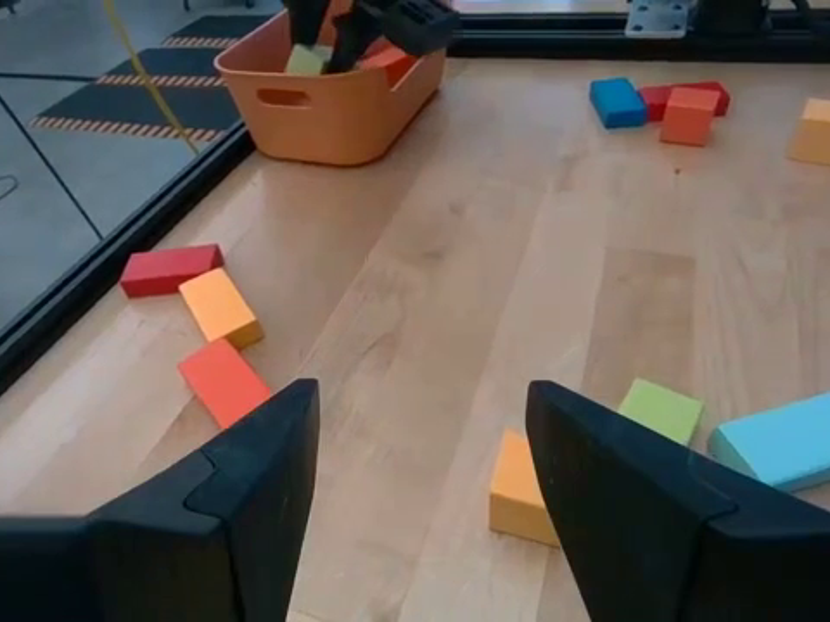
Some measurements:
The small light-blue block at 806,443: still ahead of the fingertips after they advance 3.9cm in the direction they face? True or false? true
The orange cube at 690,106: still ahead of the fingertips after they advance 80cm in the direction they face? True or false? false
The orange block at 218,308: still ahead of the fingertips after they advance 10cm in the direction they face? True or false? true
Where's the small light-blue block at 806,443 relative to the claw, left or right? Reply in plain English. My answer: right.
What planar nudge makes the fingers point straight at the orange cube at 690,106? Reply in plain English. Shift it 21.1cm to the right and 6.1cm up.
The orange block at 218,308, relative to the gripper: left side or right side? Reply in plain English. Should be left.
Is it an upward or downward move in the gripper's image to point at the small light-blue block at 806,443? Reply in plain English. Go down to aim at the small light-blue block at 806,443.
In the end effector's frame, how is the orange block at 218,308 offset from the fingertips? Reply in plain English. The TCP reaches the orange block at 218,308 after a tool-frame translation of 9.8cm to the left, 5.0cm down and 20.6cm forward.
